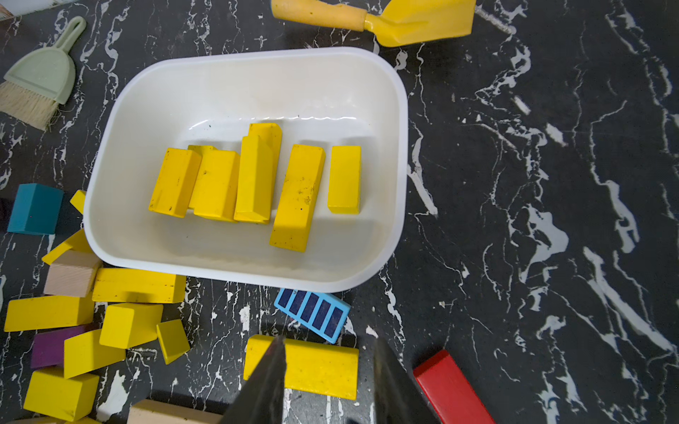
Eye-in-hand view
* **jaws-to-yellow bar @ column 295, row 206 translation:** 3.1cm left, 0.1cm up, 12.6cm forward
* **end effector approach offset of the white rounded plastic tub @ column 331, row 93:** 16.9cm
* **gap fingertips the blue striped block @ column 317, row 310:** 9.9cm
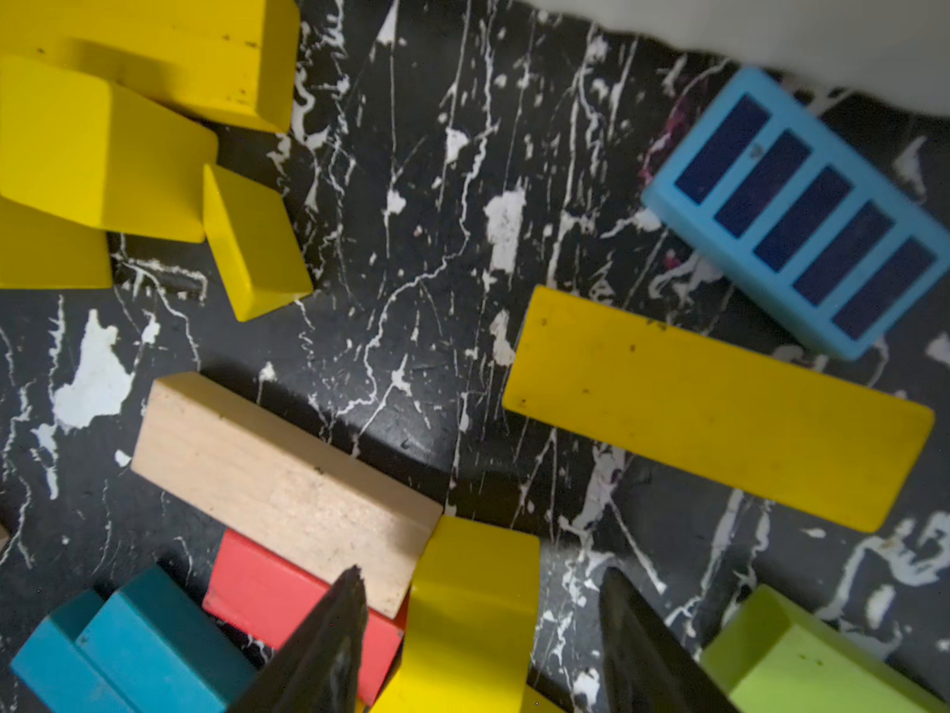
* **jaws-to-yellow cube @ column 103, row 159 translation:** 8.5cm left, 8.6cm up, 3.4cm forward
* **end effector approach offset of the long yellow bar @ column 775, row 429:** 1.2cm
